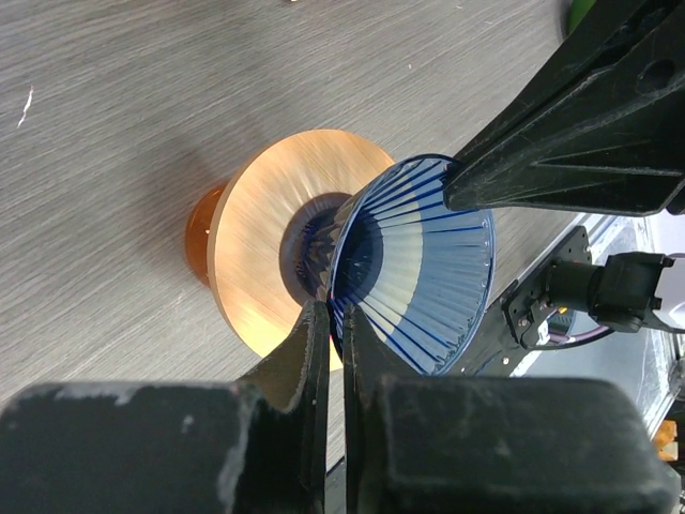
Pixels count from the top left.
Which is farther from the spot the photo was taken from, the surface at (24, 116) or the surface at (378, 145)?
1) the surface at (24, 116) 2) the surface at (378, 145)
2
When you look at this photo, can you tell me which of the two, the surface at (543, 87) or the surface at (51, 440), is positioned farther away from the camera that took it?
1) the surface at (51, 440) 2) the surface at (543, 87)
2
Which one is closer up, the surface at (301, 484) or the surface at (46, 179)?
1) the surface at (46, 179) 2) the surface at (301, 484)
2
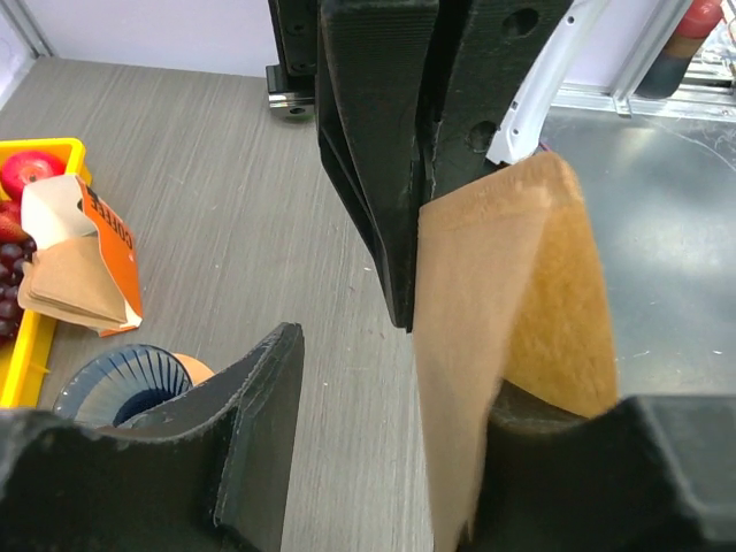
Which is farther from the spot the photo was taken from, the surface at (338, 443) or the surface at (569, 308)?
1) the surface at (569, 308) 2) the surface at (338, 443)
2
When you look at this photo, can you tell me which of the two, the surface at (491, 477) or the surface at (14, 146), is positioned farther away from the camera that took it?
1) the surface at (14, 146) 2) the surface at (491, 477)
1
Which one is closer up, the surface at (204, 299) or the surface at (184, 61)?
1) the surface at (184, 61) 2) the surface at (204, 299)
2
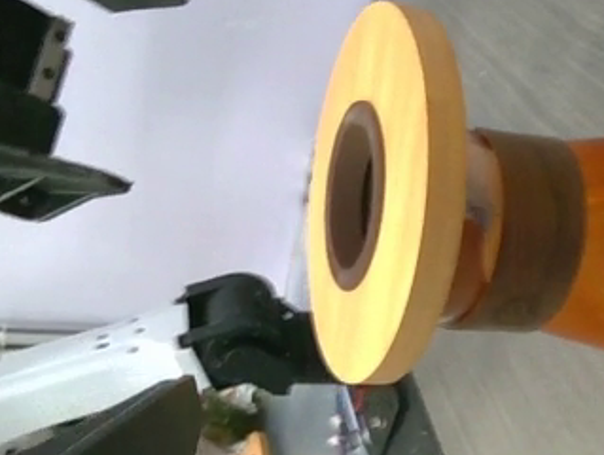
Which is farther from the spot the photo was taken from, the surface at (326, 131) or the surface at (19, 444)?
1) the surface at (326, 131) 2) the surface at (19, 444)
2
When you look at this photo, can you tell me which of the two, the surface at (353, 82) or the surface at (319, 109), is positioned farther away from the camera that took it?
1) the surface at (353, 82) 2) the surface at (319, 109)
2
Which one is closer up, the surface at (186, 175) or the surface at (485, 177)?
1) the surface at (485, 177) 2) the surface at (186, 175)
1
